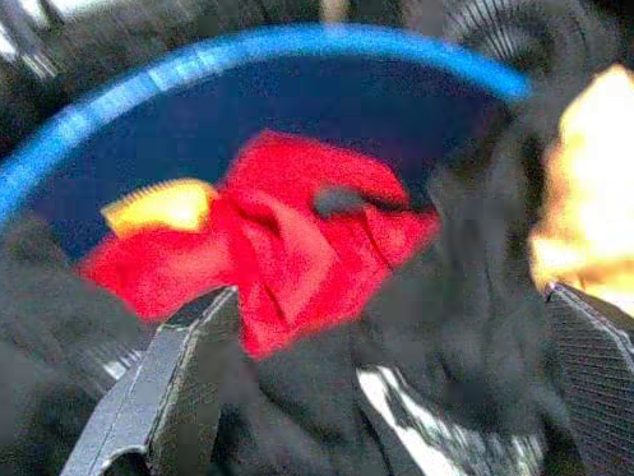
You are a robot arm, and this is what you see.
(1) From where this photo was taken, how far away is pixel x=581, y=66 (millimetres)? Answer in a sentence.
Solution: Pixel x=581, y=66 lies at roughly 591 mm from the camera.
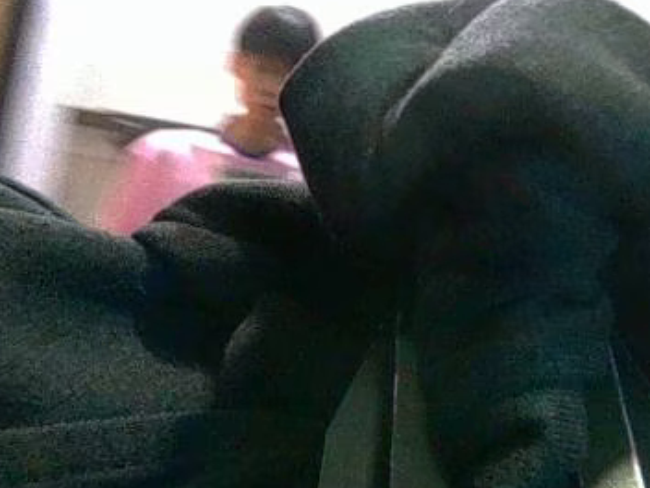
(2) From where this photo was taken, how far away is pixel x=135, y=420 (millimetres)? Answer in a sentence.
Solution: Pixel x=135, y=420 lies at roughly 96 mm from the camera.
